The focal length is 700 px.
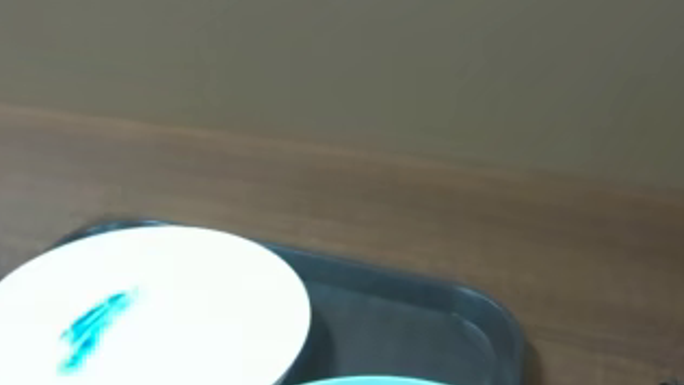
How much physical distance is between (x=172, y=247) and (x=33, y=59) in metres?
0.355

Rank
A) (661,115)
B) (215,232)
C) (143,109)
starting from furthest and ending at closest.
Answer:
(143,109), (661,115), (215,232)

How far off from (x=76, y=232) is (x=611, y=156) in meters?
0.430

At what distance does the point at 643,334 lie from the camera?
0.421 meters

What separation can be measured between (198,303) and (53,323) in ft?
0.270

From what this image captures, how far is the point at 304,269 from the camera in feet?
1.496

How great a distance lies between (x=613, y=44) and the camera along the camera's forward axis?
0.553 meters

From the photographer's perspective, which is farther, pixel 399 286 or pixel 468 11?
pixel 468 11

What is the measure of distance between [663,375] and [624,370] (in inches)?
0.78

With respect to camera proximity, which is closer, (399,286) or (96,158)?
(399,286)

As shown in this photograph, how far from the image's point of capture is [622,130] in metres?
0.583

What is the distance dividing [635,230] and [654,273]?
5.7cm

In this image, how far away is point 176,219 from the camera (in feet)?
1.717

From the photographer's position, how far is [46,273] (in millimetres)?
419

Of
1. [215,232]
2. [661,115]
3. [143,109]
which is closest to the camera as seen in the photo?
[215,232]

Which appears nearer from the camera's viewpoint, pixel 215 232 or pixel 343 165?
pixel 215 232

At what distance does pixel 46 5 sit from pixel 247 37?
0.694 ft

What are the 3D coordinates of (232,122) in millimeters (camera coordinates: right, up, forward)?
(-106, 68, 670)

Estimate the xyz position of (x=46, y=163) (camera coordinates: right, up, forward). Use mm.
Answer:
(-259, 26, 600)

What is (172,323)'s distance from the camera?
0.402 meters

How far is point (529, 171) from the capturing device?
0.616 meters

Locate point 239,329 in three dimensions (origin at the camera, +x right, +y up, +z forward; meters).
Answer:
(-0.059, -0.077, 0.398)

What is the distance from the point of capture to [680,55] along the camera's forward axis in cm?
54.5
